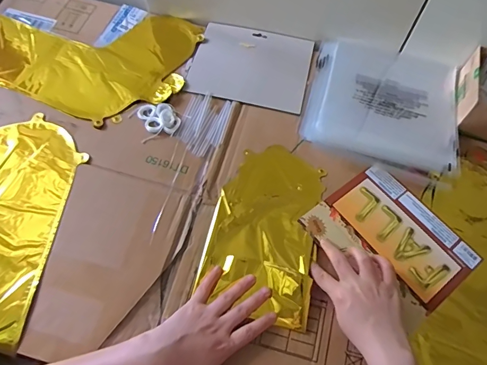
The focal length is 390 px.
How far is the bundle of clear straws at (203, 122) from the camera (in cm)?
59.4
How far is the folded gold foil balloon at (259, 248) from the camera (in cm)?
53.2
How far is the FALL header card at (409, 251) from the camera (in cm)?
52.5
